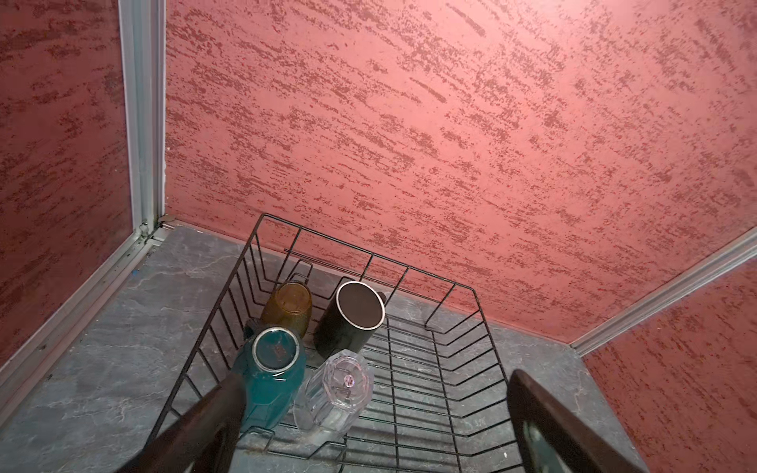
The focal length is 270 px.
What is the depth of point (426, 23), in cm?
34.6
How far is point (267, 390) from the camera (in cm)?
26.4
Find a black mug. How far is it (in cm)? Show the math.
Location: (356, 311)
Endpoints: (325, 309), (370, 336)
Apparent size = sqrt((370 - 325)**2 + (336 - 309)**2) = 52 px
True size ~ 7.3 cm
Depth = focal length * true size / apparent size = 270 * 7.3 / 52 = 37.9 cm
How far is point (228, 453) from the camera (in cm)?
8.4
